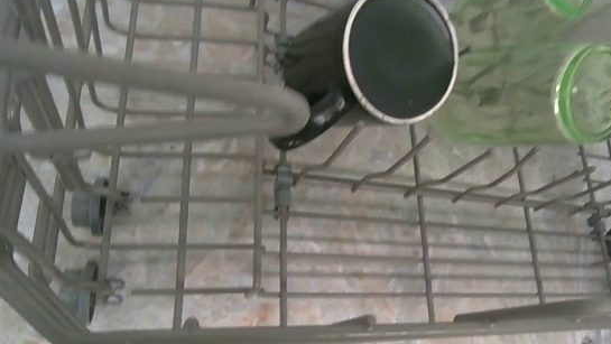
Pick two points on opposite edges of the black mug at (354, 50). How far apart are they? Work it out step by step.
Physical span ≈ 6.4 cm
Edge pixels: (345, 6), (370, 119)
Span in pixels = sqrt((370 - 345)^2 + (119 - 6)^2) = 116 px
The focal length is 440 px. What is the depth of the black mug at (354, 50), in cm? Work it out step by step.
Depth = focal length * physical span / span in pixels = 440 * 6.4 / 116 = 24.3 cm
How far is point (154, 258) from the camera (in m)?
0.282
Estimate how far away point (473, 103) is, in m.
0.334
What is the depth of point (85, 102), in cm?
29.2
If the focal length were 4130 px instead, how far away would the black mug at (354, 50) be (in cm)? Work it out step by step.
Depth = focal length * physical span / span in pixels = 4130 * 6.4 / 116 = 227.9 cm
